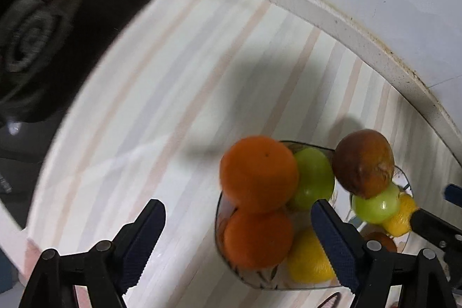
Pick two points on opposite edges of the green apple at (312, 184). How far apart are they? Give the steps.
True size ≈ 5.4 cm
Edge pixels: (310, 209), (316, 148)
Size in the image = sqrt((316 - 310)^2 + (209 - 148)^2) = 61 px
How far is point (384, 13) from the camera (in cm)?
18.4
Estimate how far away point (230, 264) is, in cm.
17.7
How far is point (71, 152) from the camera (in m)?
0.197
